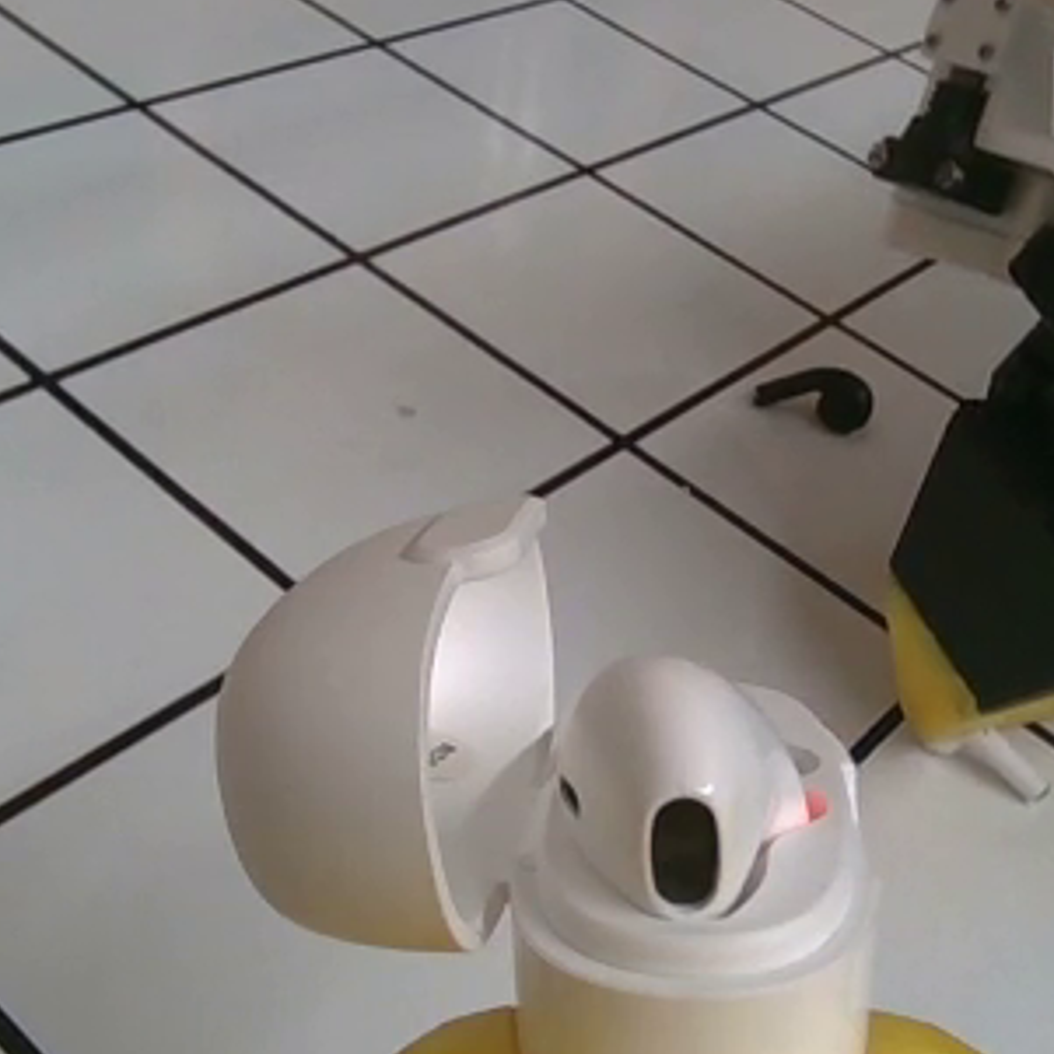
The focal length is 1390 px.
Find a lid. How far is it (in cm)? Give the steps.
Position in the image: (383, 716)
Opposite edges: (386, 534), (386, 943)
Apparent span = 943 - 534 = 409 px
Actual span ≈ 2.4 cm
Distance = focal length × actual span / apparent span = 1390 × 2.4 / 409 = 8.2 cm
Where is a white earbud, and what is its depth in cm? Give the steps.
Position in the image: (681, 782)
Opposite edges: (580, 702), (758, 860)
Apparent span = √((758 - 580)² + (860 - 702)²) = 238 px
Actual span ≈ 1.3 cm
Distance = focal length × actual span / apparent span = 1390 × 1.3 / 238 = 7.6 cm
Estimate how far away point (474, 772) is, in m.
0.082
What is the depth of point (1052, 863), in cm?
28.8
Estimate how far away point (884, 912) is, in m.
0.271
